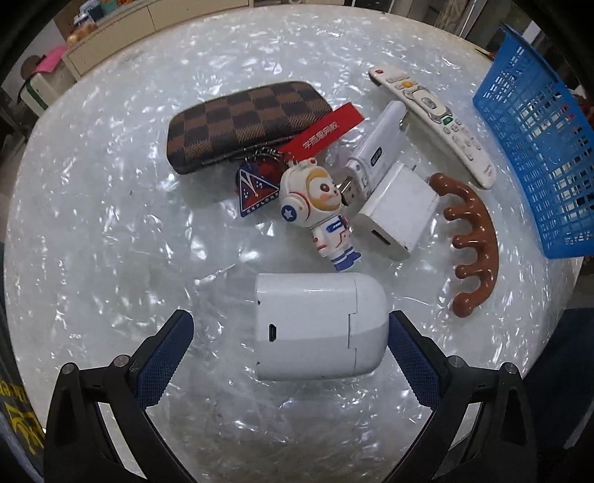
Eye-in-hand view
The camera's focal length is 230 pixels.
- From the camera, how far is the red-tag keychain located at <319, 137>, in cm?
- 11.8 centimetres
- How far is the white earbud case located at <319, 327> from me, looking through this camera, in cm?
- 9.1 centimetres
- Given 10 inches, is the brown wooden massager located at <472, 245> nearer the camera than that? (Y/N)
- Y
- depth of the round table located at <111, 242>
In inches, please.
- 4.9 inches
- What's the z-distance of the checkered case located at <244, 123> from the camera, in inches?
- 4.6 inches
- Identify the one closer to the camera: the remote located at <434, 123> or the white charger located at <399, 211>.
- the white charger
